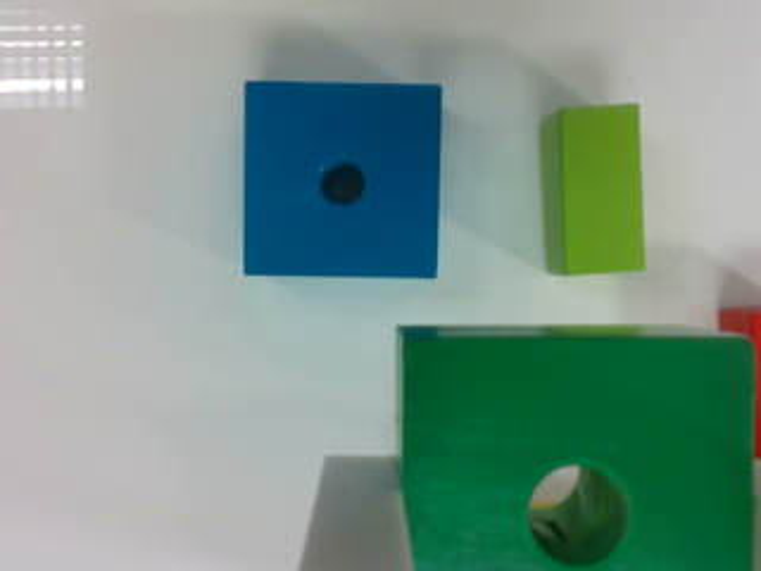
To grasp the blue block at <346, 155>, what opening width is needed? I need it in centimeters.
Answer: About 6.9 centimeters.
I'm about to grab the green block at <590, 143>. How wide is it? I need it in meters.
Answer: About 0.034 meters.
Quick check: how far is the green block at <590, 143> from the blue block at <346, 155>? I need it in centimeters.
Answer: About 8.7 centimeters.
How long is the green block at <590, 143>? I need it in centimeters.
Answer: About 5.8 centimeters.
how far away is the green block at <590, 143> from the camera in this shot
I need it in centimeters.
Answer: About 26.1 centimeters.
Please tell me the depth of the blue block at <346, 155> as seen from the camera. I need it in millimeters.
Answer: About 260 millimeters.
